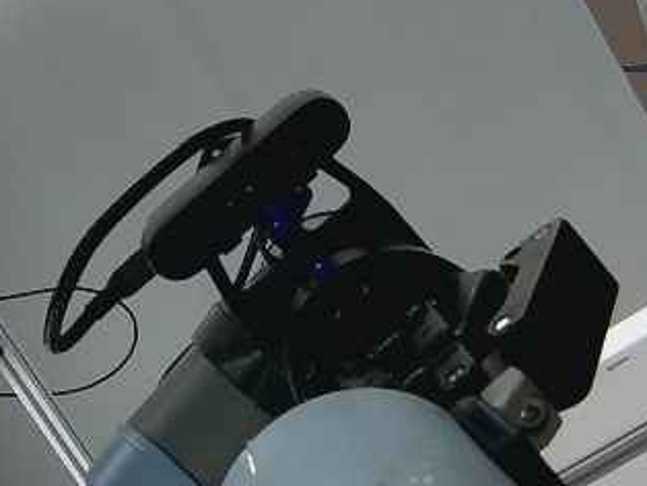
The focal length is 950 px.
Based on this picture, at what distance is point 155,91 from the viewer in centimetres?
245.7

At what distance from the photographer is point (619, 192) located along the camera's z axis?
2.530 m

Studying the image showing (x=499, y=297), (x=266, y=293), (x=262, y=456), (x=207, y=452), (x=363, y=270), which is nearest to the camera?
(x=262, y=456)

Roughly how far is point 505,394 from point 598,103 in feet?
7.830

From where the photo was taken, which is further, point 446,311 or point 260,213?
point 260,213

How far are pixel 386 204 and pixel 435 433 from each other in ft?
0.586

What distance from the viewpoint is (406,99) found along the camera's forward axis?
247.9 cm

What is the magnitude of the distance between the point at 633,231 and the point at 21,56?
1.666 meters

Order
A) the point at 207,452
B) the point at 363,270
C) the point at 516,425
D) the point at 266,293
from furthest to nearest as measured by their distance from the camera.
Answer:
the point at 207,452
the point at 266,293
the point at 363,270
the point at 516,425

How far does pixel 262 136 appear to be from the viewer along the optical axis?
31.9cm

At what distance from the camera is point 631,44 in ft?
3.957

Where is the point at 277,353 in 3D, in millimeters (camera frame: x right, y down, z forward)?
(-16, 38, 333)

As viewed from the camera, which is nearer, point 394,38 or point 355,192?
point 355,192

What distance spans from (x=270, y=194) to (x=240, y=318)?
0.051 m

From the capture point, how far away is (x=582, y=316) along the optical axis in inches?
10.34

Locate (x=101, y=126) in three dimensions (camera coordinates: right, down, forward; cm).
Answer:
(-58.0, -30.5, 246.8)

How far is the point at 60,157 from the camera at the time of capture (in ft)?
8.132

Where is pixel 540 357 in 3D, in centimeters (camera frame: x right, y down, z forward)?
(5.6, 2.9, 24.7)

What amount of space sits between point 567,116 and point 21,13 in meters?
1.437

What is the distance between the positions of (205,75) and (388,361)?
88.02 inches

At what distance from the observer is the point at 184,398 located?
0.435m

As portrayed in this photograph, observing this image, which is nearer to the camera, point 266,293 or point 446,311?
point 446,311

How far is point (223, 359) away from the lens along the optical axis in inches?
16.85
